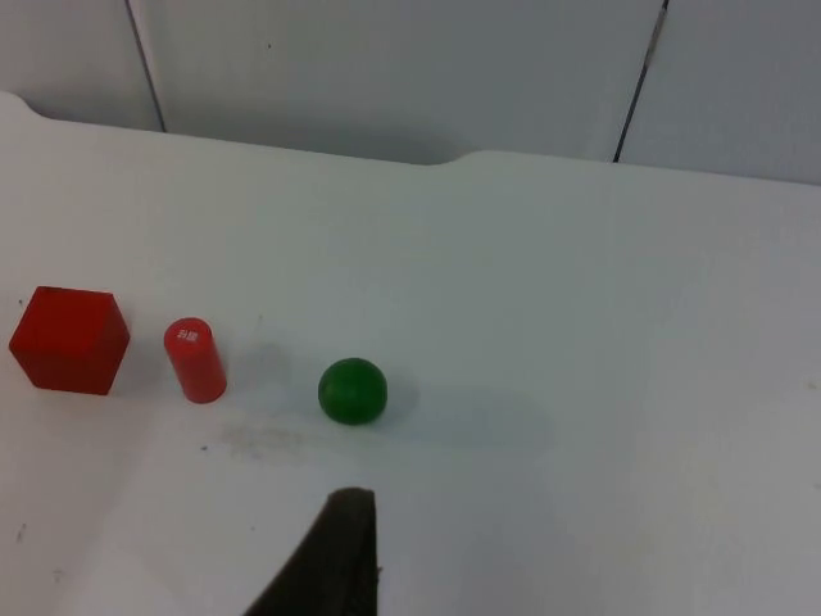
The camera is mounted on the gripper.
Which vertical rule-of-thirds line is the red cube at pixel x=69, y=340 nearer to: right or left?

left

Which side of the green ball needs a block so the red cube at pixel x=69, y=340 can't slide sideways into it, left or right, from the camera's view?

left

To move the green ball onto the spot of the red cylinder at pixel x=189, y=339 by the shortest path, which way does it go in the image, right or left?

left

